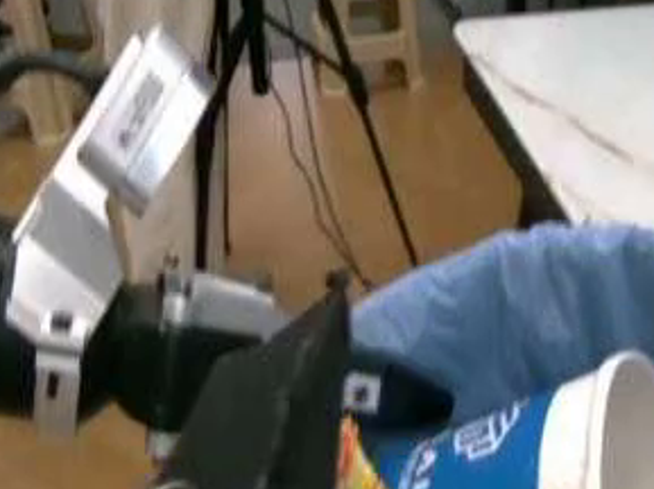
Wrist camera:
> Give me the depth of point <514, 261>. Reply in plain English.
The depth at point <514, 261> is 27.2 cm.
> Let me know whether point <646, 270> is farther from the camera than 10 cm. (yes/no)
yes
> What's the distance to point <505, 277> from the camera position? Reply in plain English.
Point <505, 277> is at a depth of 27.3 cm.
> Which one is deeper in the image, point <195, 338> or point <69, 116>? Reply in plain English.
Comparing point <69, 116> with point <195, 338>, the object at greater depth is point <69, 116>.
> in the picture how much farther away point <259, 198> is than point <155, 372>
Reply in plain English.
Seen from the camera, point <259, 198> lies further off than point <155, 372> by about 201.3 cm.
